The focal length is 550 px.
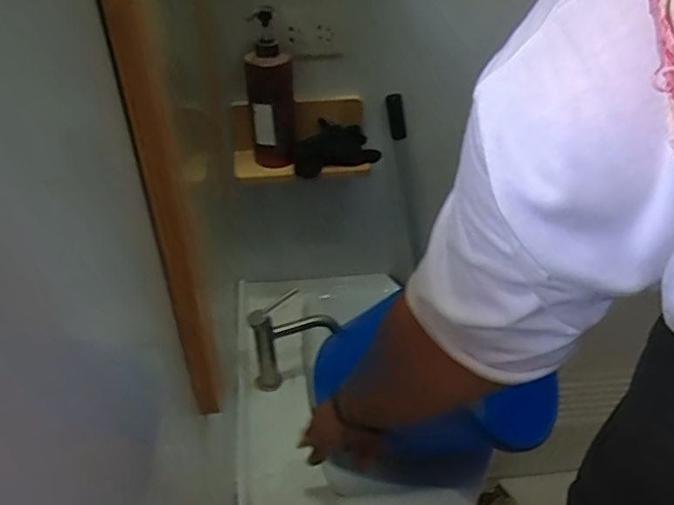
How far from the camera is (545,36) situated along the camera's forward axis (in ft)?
0.696

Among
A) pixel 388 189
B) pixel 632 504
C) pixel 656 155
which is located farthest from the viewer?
pixel 388 189

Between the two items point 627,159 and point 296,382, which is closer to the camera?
point 627,159

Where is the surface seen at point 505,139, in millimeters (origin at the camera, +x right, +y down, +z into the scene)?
(71, -48, 230)

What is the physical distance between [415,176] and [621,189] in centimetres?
81.7

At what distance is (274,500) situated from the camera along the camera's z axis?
2.597 ft

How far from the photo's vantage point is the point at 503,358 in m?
0.339

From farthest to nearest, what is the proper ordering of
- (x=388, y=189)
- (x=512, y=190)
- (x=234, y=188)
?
(x=388, y=189) > (x=234, y=188) > (x=512, y=190)

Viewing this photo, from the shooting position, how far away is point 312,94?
0.865 m

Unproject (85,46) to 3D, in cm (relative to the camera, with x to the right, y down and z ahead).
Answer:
(-20.5, -16.8, 44.8)

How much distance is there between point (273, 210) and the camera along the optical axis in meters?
1.035

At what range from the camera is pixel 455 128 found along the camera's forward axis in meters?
1.029

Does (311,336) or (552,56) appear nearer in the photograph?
(552,56)

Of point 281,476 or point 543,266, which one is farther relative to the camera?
point 281,476

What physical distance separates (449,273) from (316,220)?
78.0cm

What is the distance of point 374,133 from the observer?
952mm

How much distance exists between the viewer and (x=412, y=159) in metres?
1.001

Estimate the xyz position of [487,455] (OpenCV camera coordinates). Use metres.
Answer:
(0.224, 0.303, 0.812)

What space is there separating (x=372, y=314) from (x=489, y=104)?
28.89 inches

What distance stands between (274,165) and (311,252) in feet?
0.841

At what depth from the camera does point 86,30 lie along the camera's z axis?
1.373ft

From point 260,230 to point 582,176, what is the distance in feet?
2.859

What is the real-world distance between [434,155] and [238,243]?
1.335ft
